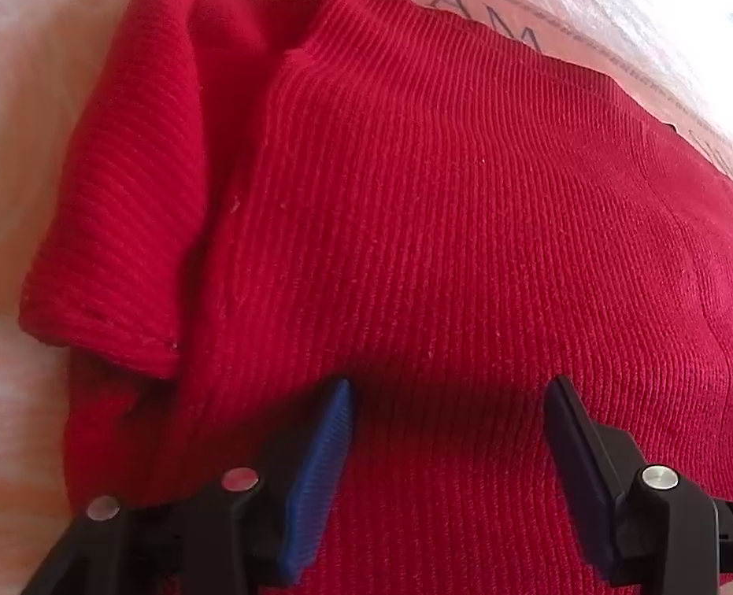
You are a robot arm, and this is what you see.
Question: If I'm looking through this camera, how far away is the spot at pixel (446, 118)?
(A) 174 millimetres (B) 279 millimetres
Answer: A

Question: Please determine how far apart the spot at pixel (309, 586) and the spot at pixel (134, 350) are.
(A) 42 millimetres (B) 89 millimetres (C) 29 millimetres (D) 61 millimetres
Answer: D

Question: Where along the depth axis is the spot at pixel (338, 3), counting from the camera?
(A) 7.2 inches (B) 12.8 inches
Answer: A

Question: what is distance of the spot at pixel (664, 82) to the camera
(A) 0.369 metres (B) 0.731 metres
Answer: A

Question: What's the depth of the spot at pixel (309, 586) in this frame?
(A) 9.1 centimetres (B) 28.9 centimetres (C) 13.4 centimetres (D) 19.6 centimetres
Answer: A

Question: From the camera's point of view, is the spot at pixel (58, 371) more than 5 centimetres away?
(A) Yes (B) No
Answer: A

